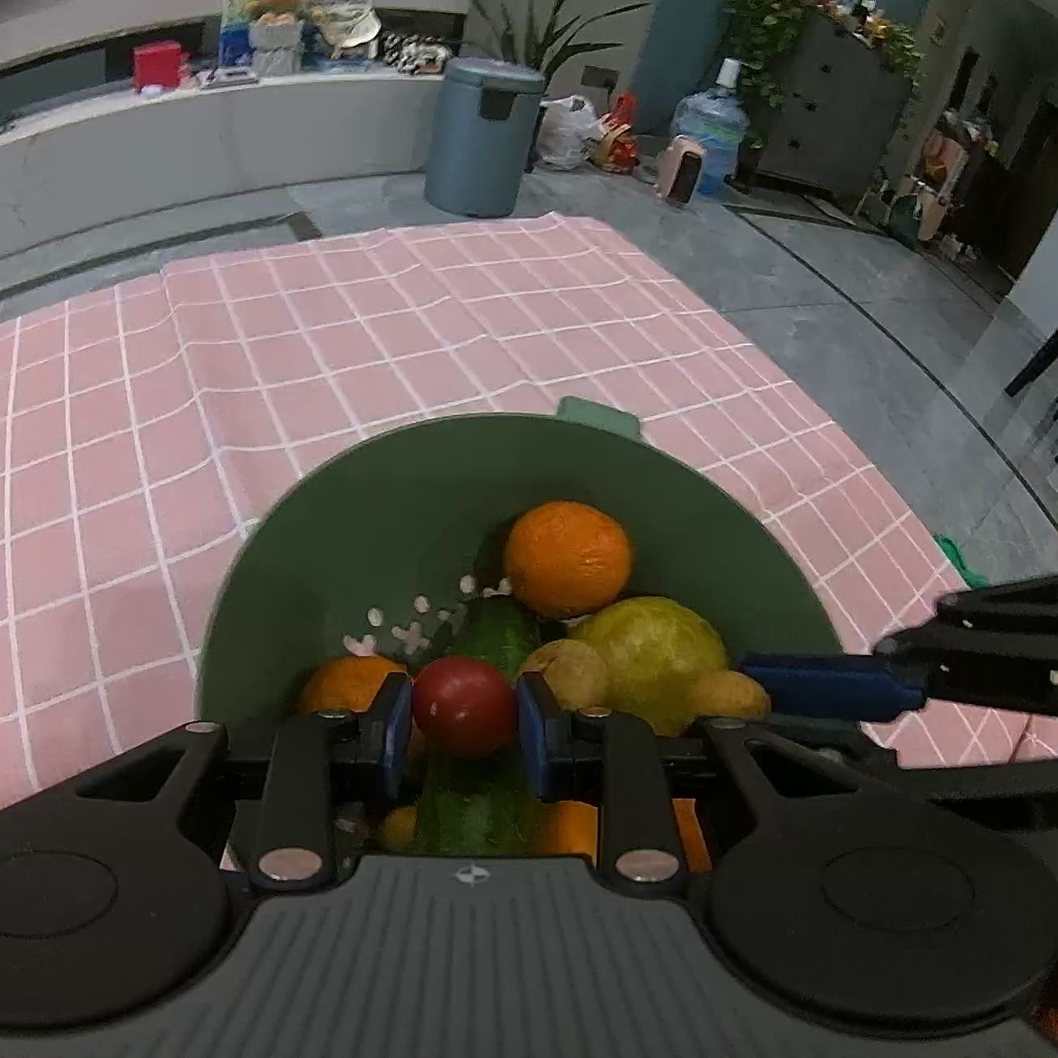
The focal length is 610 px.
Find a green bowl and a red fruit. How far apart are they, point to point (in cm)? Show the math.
Green bowl: at (387, 505), depth ~ 20.4 cm
Red fruit: at (465, 705), depth ~ 13.5 cm
Offset across the image ~ 5.6 cm
Depth offset = 20.4 - 13.5 = 6.9 cm
Distance = sqrt(offset across the image**2 + depth offset**2) = sqrt(5.6**2 + 6.9**2) = 8.9 cm
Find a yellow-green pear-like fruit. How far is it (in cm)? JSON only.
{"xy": [656, 652], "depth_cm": 18.4}
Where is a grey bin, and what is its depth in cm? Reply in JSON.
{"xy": [485, 135], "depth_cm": 118.7}
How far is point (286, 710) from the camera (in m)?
0.181
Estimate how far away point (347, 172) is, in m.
1.413
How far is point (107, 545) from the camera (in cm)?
23.4
